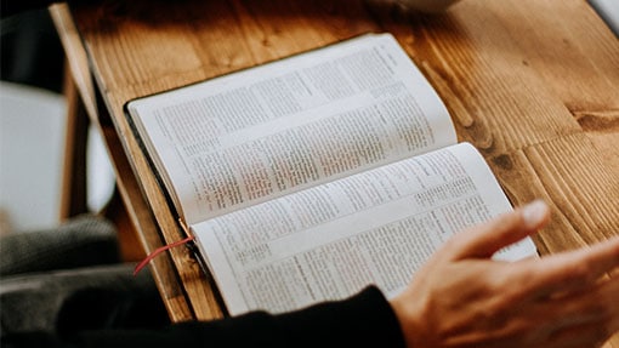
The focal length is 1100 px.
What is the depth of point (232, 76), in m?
0.812
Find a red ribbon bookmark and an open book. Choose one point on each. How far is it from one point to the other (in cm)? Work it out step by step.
Red ribbon bookmark: at (160, 251), depth ≈ 72.9 cm
Open book: at (316, 172), depth ≈ 75.0 cm
Gap in the image plane ≈ 11.5 cm
Depth gap = 75.0 - 72.9 = 2.1 cm
Total distance = √(gap in the image plane² + depth gap²) = √(11.5² + 2.1²) = 11.7 cm
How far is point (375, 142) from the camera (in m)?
0.763
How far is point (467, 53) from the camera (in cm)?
84.5
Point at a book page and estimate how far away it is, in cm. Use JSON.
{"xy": [351, 230], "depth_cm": 71.5}
